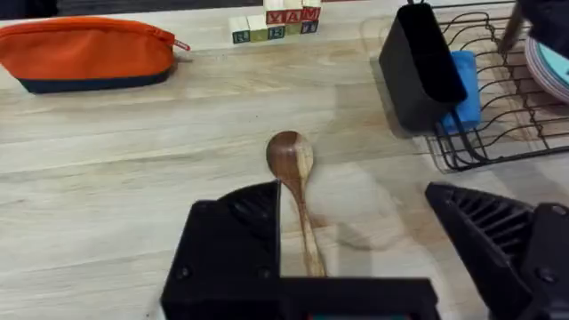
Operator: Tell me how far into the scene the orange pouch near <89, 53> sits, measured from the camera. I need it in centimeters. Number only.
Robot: 45.1
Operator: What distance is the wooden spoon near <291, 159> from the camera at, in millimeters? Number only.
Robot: 473
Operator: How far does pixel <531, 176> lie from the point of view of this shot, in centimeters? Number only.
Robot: 51.3
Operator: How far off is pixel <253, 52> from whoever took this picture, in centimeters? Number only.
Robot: 54.9
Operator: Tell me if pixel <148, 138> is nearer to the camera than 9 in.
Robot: No.
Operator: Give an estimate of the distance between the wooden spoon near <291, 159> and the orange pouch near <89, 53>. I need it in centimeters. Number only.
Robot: 31.9
